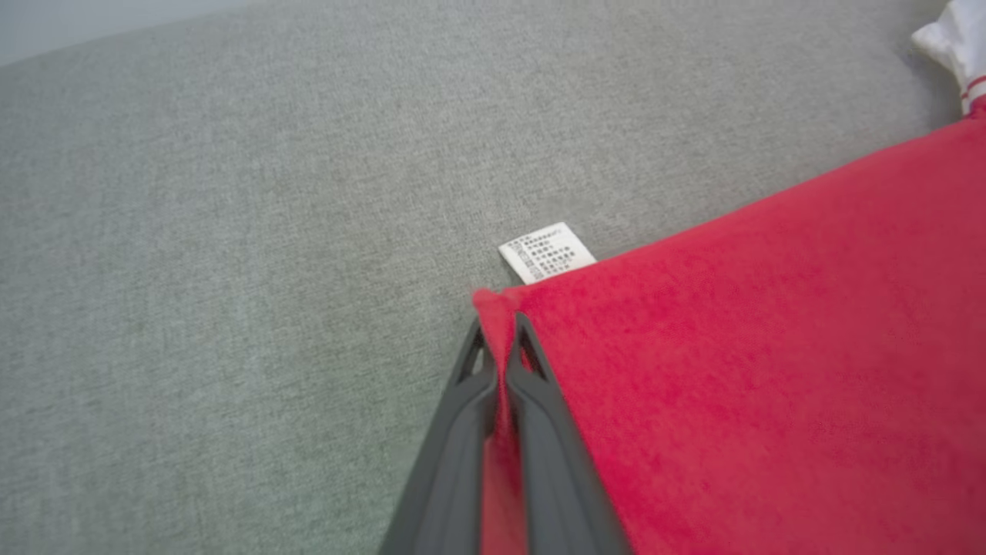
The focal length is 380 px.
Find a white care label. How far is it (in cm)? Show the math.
Location: (546, 251)
Endpoints: (510, 266), (580, 241)
Span in the image = sqrt((580 - 510)**2 + (266 - 241)**2) = 74 px
Actual span ~ 2.7 cm
Depth = focal length * actual span / span in the image = 380 * 2.7 / 74 = 13.9 cm
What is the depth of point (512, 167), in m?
0.147
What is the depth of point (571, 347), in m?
0.114
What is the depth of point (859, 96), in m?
0.169
